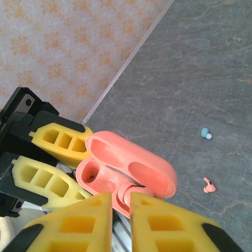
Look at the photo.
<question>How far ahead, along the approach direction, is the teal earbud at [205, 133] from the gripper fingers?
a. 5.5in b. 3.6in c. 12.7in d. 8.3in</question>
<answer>c. 12.7in</answer>
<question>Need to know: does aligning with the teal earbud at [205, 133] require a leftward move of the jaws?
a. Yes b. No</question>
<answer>b. No</answer>
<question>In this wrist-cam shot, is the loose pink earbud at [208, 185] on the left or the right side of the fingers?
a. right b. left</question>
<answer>a. right</answer>
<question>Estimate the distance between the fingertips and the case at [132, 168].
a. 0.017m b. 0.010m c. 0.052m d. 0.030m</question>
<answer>d. 0.030m</answer>
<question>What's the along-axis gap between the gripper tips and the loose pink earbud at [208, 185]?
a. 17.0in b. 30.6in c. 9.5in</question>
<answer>c. 9.5in</answer>
